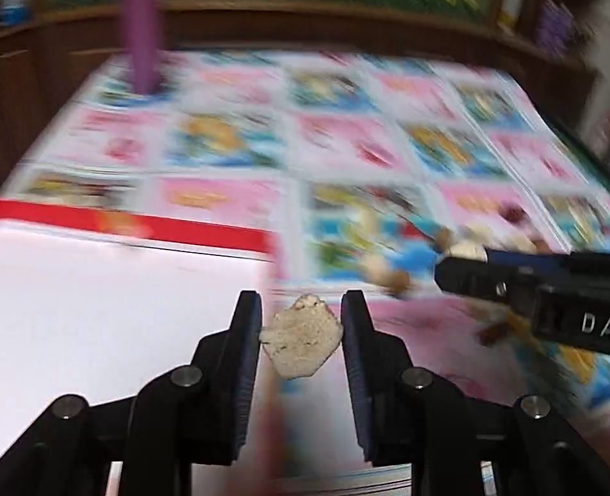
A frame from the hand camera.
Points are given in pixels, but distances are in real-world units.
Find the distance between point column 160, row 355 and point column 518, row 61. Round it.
~163 cm
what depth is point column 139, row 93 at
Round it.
~50 cm
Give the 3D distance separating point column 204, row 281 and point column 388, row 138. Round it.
~30 cm
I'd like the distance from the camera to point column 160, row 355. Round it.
~23 cm
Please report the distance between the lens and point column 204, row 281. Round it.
~28 cm
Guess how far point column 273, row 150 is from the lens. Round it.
~42 cm
